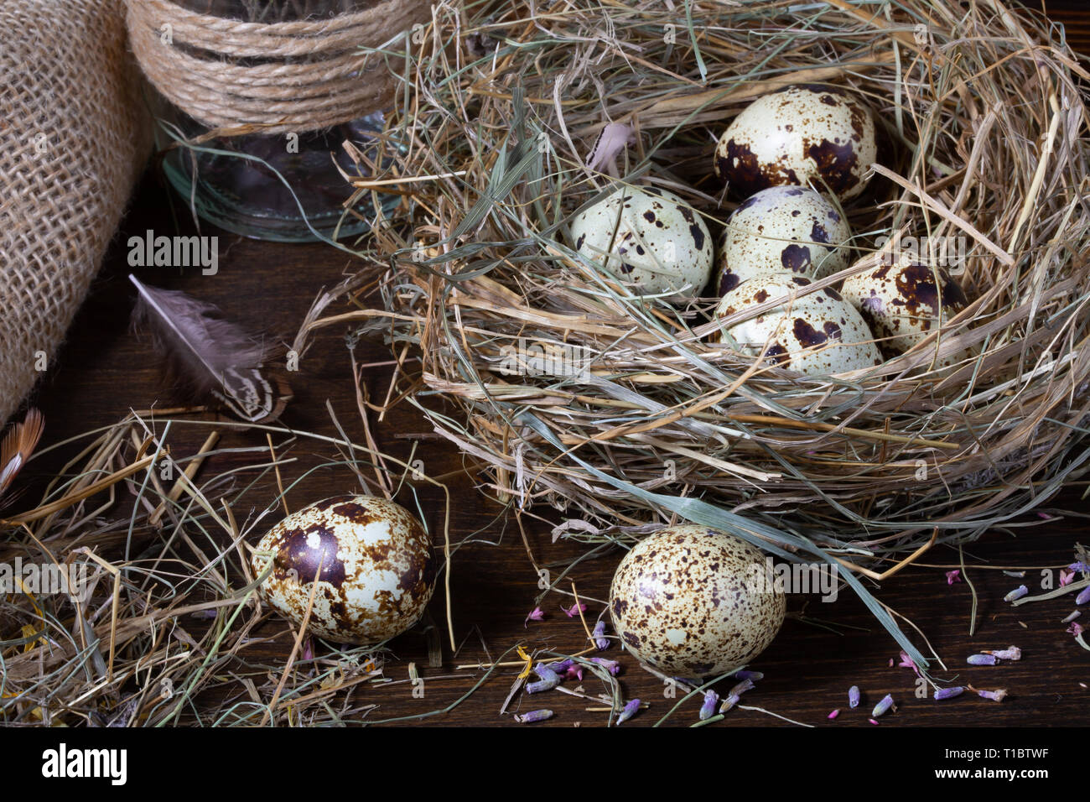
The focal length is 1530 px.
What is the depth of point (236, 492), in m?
0.298
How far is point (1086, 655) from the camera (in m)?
0.267
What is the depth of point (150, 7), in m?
0.332
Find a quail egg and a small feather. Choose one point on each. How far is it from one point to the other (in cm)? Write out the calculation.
Quail egg: pixel (349, 568), depth ≈ 25.9 cm
Small feather: pixel (210, 352), depth ≈ 31.6 cm
Gap in the image plane ≈ 5.2 cm
Depth gap = 31.6 - 25.9 = 5.7 cm
Straight-line distance = √(gap in the image plane² + depth gap²) = √(5.2² + 5.7²) = 7.7 cm
